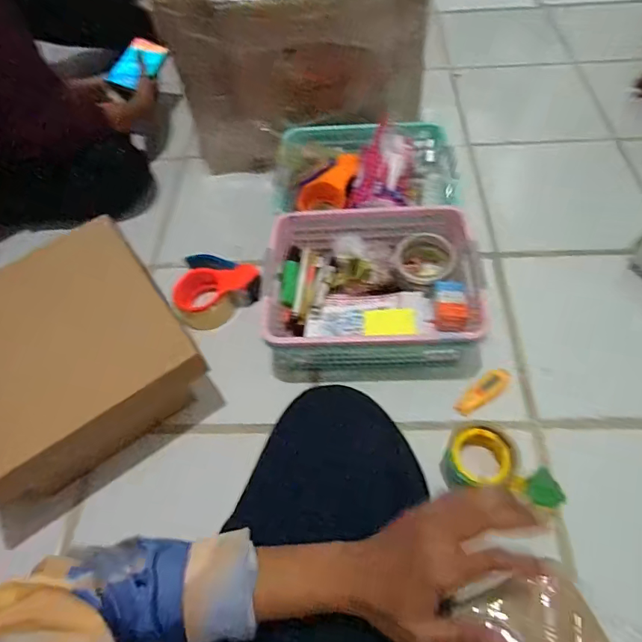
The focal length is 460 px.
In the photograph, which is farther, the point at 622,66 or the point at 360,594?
the point at 622,66

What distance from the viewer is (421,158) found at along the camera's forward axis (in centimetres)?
80.6

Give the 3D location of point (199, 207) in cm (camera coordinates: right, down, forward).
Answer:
(-25.2, -23.7, 95.5)

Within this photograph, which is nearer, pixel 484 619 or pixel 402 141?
pixel 484 619

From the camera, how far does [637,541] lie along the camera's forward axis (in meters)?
0.554

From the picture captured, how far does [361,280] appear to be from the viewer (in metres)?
0.739

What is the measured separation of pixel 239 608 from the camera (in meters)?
0.338

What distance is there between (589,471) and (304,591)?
0.490 m

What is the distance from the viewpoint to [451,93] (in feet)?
3.526

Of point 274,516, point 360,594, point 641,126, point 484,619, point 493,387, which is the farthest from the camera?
point 641,126

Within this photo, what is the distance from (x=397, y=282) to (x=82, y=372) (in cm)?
54.0

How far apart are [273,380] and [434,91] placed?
31.62 inches

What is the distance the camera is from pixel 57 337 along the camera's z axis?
28.92 inches

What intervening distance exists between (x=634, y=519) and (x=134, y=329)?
0.802 m

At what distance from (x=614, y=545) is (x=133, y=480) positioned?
2.050 feet

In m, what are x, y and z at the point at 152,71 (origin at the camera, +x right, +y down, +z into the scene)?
(-0.360, -0.535, 0.982)

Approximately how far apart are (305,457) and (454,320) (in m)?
0.300

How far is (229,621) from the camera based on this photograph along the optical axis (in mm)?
336

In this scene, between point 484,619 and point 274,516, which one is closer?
point 484,619

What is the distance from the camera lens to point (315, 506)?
0.473 meters

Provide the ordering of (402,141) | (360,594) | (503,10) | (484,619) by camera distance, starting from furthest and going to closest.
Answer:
1. (503,10)
2. (402,141)
3. (484,619)
4. (360,594)

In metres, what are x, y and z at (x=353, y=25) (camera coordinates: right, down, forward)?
(0.056, -0.510, 0.773)

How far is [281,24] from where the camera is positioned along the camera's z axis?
2.464 feet
